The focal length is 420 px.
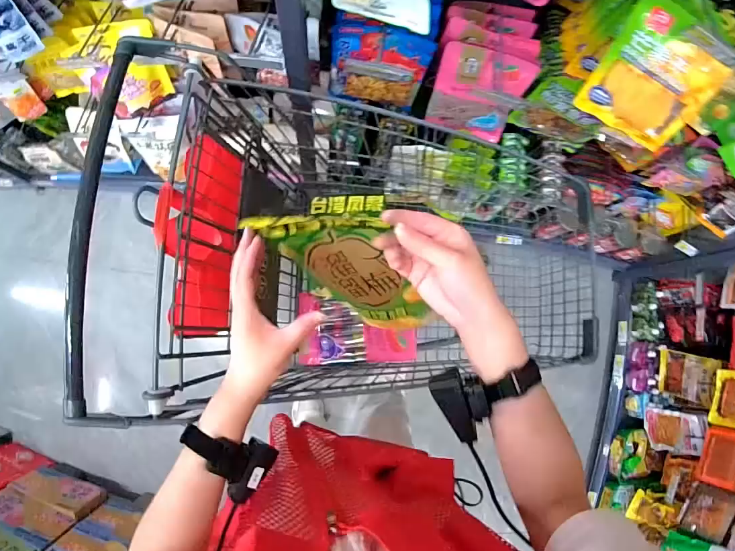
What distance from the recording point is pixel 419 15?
46.5cm

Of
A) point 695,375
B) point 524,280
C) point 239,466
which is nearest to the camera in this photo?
point 239,466

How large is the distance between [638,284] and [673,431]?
574 millimetres

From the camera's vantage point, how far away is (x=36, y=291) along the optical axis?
1.39 metres

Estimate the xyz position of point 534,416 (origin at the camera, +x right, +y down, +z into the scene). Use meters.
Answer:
(0.152, 0.126, 0.339)

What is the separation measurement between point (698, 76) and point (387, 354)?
2.630ft

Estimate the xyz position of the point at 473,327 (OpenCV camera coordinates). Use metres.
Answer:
(0.092, 0.044, 0.351)

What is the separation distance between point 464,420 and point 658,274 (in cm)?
140.6

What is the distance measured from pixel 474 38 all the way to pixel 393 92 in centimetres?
20.3

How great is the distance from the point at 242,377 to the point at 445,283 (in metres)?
0.20

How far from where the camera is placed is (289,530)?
30.2 cm

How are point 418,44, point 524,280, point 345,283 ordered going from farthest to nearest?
point 524,280 > point 418,44 > point 345,283

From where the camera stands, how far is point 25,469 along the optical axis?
3.287ft

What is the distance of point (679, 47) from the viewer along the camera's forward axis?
0.38 metres

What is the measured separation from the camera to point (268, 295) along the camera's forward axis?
73.2 centimetres

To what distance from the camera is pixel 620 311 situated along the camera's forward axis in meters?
1.41

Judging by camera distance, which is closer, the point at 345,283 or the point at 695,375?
the point at 345,283

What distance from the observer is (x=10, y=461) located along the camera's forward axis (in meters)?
1.01

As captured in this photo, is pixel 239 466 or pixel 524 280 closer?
pixel 239 466

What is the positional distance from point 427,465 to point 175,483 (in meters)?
0.31

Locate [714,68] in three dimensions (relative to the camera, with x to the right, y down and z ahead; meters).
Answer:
(0.501, -0.318, 0.382)

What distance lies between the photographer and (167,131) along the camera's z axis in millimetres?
948

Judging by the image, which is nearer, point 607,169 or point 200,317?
point 200,317
